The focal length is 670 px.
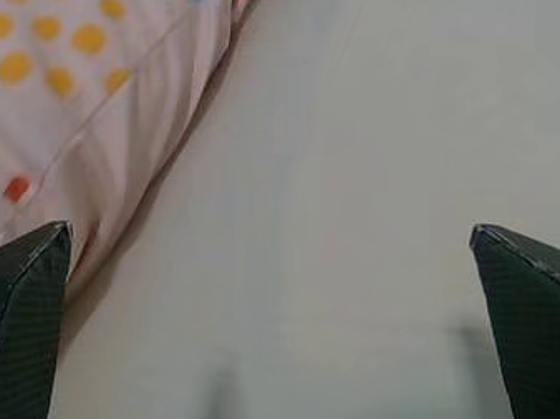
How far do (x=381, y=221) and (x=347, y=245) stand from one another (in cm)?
1.4

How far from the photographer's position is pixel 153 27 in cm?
29.2

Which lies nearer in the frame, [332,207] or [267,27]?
[332,207]

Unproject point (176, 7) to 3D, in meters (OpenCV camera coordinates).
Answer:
(-0.049, -0.095, 0.307)

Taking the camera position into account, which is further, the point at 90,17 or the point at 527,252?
the point at 90,17

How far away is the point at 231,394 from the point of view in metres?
0.218

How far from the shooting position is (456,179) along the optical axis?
8.68 inches

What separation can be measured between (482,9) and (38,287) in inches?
8.81

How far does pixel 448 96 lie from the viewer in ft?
0.801

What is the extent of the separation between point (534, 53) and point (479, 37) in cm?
2.5

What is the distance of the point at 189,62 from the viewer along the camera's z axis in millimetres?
309

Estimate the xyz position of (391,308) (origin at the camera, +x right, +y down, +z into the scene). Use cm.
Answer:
(3.3, 2.9, 20.5)

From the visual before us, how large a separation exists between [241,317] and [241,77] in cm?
12.6

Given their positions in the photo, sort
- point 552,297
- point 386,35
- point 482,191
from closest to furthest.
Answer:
1. point 552,297
2. point 482,191
3. point 386,35

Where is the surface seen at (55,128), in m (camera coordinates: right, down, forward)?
(-0.083, -0.030, 0.241)

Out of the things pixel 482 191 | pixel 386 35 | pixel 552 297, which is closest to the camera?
pixel 552 297

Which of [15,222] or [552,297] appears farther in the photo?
[15,222]

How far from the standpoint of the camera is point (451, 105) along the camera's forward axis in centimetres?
24.1

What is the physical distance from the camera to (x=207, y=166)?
285 mm

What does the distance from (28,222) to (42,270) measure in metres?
0.146

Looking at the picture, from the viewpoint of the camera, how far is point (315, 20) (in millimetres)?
312

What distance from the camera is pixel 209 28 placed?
320 millimetres

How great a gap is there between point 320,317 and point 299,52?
137mm
